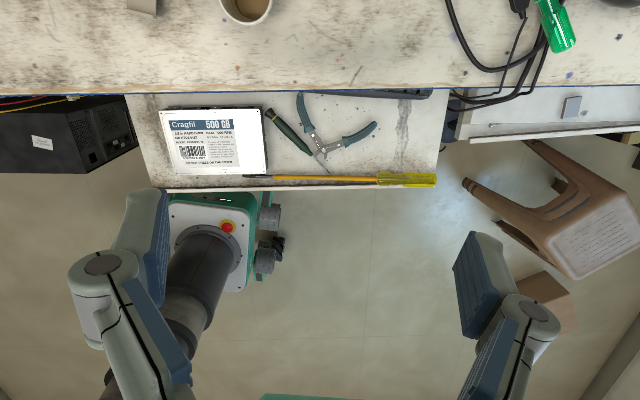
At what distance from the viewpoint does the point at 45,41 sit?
1.023 feet

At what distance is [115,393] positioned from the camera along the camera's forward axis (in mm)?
467

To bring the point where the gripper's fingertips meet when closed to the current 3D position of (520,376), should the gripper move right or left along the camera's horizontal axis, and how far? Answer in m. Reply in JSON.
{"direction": "right", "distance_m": 0.050}

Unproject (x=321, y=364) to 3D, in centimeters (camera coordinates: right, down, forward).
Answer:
(0.9, 101.3, 177.1)

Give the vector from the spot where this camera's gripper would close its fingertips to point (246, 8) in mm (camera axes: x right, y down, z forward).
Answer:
(-76, -209, 166)

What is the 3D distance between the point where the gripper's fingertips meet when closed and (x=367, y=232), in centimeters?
123.5

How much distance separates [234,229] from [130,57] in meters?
0.574

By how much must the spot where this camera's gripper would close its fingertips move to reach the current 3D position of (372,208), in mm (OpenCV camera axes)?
(232, 24, 1150)

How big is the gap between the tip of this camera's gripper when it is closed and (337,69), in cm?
26.3

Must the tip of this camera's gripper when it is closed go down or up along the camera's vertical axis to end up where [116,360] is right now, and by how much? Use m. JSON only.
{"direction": "down", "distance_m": 0.020}

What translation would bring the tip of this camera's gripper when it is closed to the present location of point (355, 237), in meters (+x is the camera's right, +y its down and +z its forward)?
(0.165, 0.161, 1.219)

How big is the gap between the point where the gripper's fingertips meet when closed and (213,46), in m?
0.290

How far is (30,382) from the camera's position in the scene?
5.870ft

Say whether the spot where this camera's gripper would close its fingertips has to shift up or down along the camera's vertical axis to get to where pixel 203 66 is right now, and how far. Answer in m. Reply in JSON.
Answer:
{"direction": "up", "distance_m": 0.166}

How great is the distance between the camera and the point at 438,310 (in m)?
1.578

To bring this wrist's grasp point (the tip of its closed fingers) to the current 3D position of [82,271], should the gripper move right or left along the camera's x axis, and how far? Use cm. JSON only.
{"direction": "left", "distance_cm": 5.9}

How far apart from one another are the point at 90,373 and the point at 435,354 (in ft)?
6.930

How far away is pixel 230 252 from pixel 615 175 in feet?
5.226

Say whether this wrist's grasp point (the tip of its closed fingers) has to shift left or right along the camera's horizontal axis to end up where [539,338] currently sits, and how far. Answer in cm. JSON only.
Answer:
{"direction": "right", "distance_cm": 6.0}

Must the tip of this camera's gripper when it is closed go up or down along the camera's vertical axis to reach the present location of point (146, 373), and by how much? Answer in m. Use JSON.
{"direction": "down", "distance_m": 0.020}
